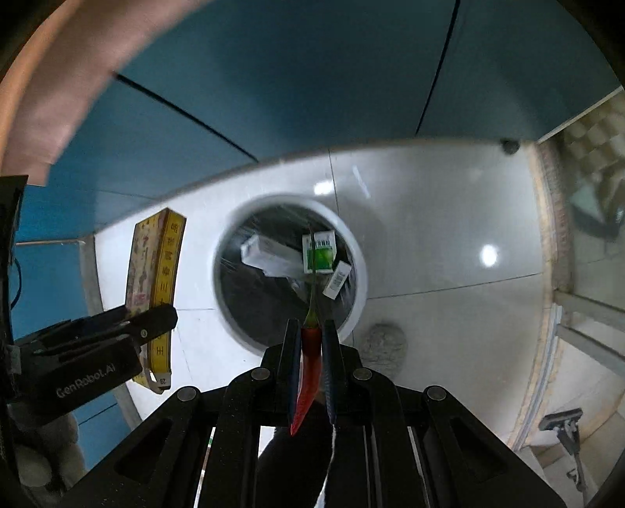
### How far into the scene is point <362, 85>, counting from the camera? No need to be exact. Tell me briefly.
Maybe 246 millimeters.

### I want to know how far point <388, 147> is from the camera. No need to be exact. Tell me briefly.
Looks like 533 millimeters.

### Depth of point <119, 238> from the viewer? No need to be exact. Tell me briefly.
It's roughly 781 millimeters from the lens.

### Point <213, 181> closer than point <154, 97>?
no

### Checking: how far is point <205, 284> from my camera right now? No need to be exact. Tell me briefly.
Its depth is about 683 millimeters.

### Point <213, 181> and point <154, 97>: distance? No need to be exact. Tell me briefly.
Around 478 millimeters, point to point.

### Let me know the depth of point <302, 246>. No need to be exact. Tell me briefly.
Looks like 472 millimeters.

